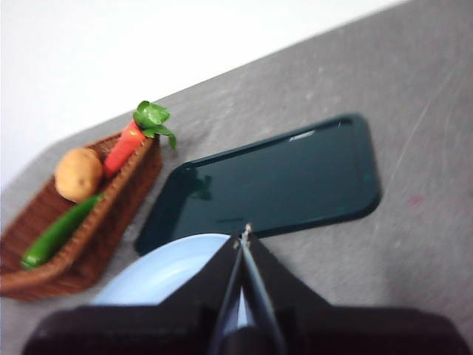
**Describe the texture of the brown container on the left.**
Woven, like wicker

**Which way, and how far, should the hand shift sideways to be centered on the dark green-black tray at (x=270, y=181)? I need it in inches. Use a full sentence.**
Seen from the wrist camera, the dark green-black tray at (x=270, y=181) is offset from the fingertips by 1.2 in right.

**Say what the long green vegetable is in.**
The long green vegetable is in the brown basket.

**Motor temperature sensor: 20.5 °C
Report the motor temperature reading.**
The motor temperature is 20.5 °C.

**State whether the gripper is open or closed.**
Closed, or nearly so

